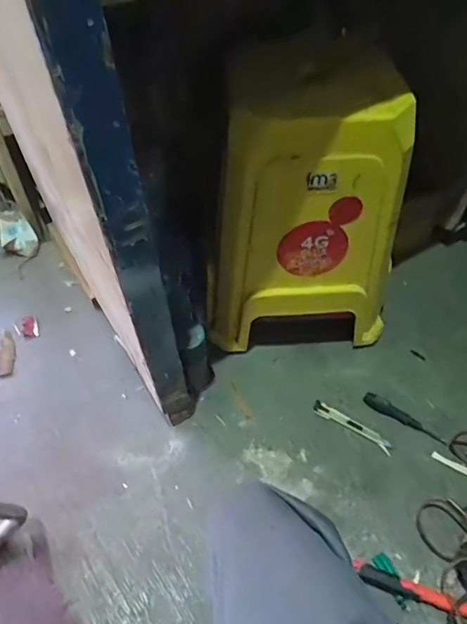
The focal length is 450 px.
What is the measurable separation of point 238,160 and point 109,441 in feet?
1.757

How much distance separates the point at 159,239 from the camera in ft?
2.718

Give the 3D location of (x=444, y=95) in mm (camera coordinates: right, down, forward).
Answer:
(451, -463, 963)

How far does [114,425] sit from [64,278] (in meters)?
0.390

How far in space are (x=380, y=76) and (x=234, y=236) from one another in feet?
1.056

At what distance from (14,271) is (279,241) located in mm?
679

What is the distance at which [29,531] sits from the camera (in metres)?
0.723

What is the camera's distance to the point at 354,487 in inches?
30.66

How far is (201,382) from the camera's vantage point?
34.33 inches

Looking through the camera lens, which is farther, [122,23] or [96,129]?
[122,23]

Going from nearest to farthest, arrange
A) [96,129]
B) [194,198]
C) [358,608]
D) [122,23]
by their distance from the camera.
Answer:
[96,129] → [358,608] → [122,23] → [194,198]

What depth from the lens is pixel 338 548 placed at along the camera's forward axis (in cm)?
55.7

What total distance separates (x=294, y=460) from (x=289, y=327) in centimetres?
30.0

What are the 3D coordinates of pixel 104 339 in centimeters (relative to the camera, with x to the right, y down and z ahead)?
(-26.8, 5.8, 93.4)

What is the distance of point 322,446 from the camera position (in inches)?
31.95

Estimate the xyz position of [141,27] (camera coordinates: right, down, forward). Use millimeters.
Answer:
(-134, -412, 653)

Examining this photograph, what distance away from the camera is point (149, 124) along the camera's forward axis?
2.465 ft

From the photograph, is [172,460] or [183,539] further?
[172,460]

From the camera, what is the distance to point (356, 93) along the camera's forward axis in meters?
0.719

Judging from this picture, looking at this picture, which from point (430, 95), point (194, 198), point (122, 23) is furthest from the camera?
point (430, 95)

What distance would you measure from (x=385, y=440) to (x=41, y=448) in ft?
2.045

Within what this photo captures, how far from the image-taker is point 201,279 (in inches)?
34.74

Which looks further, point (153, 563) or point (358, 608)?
point (153, 563)
